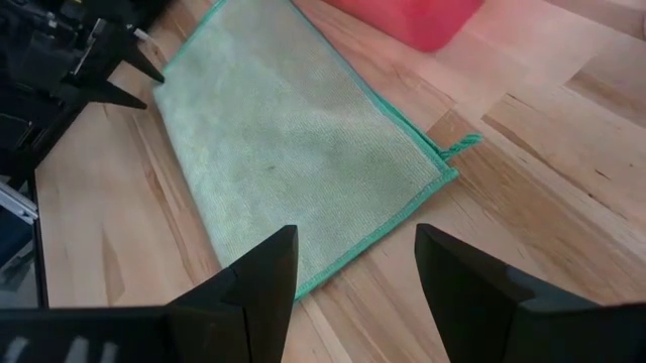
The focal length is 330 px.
Query: Is the teal towel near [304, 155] to the gripper's left or to its right?
Result: left
Query: How far does the camera sit from the teal towel? Answer in inches.
Result: 11.3
